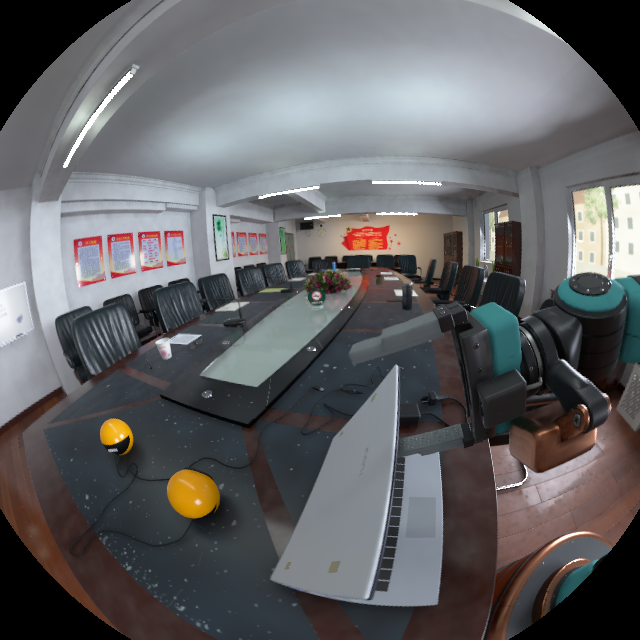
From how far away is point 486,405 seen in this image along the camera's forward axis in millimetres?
114

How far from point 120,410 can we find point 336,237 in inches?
348.86

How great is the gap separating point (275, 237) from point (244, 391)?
24.352ft

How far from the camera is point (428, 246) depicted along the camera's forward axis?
7.66 meters

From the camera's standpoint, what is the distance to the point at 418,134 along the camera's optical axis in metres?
2.07

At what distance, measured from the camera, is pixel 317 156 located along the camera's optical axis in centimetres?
302.9

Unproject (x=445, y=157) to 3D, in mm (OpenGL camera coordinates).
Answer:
(2105, 2726, -2637)

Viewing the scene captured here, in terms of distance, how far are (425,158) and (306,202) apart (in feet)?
9.70

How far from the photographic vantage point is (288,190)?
3.65 m

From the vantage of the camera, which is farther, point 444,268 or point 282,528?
point 444,268

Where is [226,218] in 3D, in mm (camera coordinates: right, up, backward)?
(-2147, 2331, -4472)

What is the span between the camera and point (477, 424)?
14.1cm

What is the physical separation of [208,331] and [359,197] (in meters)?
6.23

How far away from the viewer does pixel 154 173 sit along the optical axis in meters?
2.32

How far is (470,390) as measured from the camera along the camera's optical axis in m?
0.14

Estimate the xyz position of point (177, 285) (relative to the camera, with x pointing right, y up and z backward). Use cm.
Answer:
(-141.4, 34.2, -189.3)

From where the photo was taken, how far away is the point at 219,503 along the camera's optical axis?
0.29 metres

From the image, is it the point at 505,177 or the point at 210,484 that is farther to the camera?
the point at 505,177

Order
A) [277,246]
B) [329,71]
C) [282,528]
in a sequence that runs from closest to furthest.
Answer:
1. [282,528]
2. [329,71]
3. [277,246]

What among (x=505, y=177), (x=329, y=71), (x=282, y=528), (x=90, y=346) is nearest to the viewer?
(x=282, y=528)

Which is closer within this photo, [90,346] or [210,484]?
[210,484]

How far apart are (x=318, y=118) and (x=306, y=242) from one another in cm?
706.3

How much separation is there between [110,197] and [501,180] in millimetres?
6413
